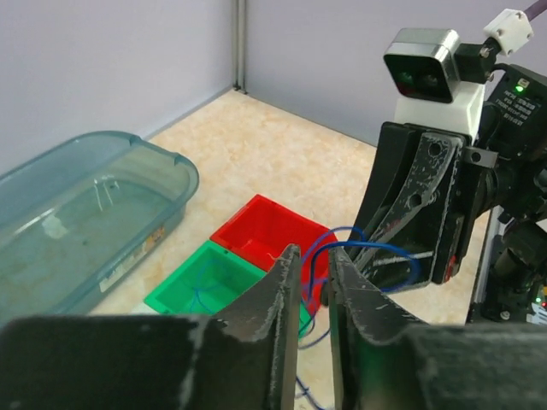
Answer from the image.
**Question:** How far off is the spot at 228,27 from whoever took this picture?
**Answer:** Its depth is about 36.6 in.

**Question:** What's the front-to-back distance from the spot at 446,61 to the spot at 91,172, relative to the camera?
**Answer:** 19.9 in, approximately.

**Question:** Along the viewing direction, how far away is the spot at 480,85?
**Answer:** It's 8.4 in away.

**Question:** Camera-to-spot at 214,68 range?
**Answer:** It's roughly 37.4 in from the lens.

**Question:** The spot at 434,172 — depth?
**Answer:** Around 8.3 in.

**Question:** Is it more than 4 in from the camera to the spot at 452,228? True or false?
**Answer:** True.

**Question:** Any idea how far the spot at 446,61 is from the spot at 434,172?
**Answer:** It's about 2.5 in.

